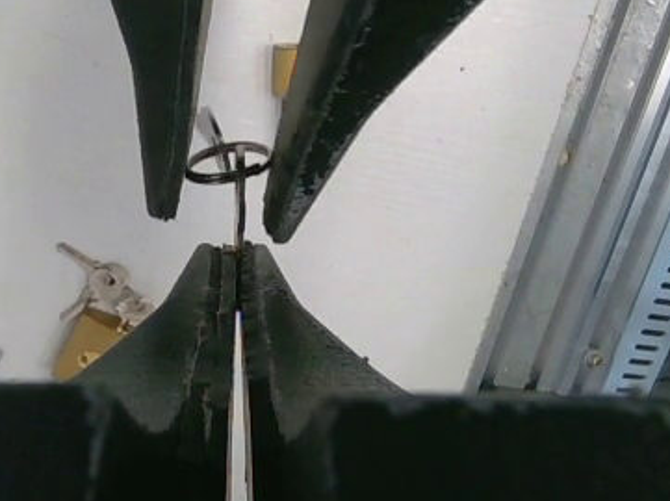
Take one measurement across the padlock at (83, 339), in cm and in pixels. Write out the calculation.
Actual span ≈ 4.4 cm
Edge pixels: (53, 365), (112, 316)
Apparent span = √((112 − 53)² + (365 − 316)²) = 77 px
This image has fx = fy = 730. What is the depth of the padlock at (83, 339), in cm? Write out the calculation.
Distance from the camera = focal length × actual span / apparent span = 730 × 4.4 / 77 = 41.7 cm
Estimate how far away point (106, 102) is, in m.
0.377
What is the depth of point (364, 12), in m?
0.088
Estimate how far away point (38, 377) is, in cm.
42.4
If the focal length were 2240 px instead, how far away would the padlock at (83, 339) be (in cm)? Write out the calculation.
Distance from the camera = focal length × actual span / apparent span = 2240 × 4.4 / 77 = 128.0 cm
